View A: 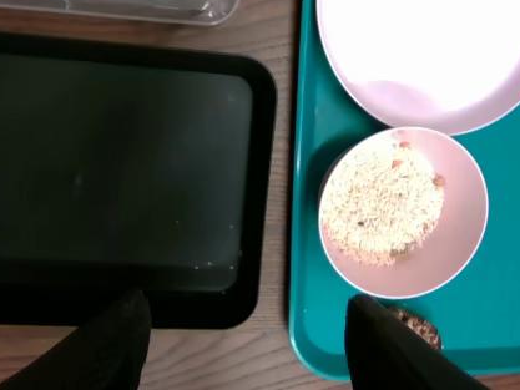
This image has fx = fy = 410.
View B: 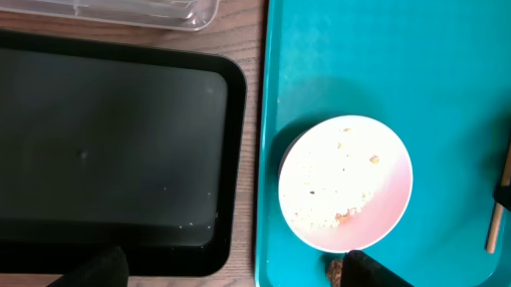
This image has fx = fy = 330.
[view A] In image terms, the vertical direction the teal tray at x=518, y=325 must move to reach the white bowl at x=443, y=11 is up.
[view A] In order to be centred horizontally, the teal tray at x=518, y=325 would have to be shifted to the left.
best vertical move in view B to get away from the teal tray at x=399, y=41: down
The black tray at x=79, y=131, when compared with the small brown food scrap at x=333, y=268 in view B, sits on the left.
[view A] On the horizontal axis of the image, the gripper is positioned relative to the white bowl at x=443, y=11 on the left.
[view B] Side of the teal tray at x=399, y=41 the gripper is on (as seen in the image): left
